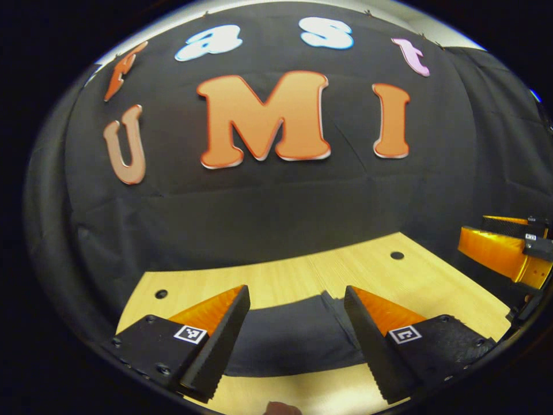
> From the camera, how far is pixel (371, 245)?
About 66.1 centimeters.
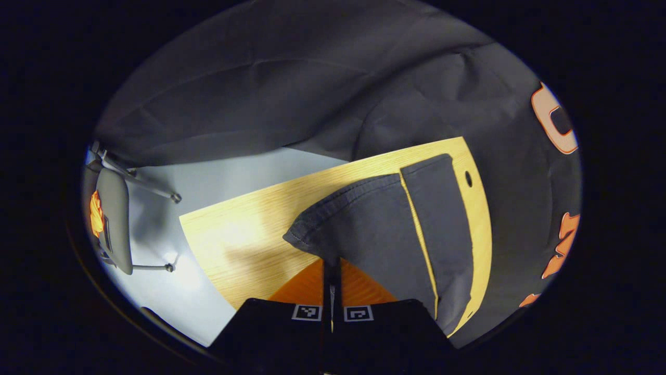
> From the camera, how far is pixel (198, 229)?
About 12.9 centimeters.
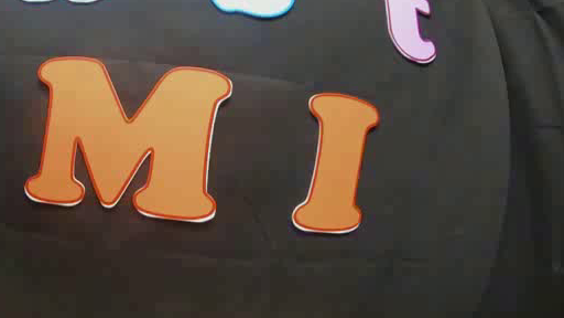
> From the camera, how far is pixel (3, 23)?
About 51.6 centimeters.
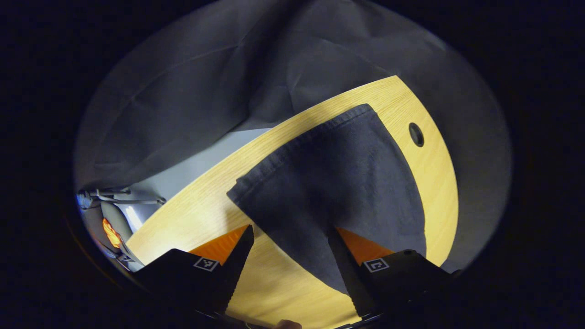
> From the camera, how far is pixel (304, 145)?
About 15.7 centimeters.
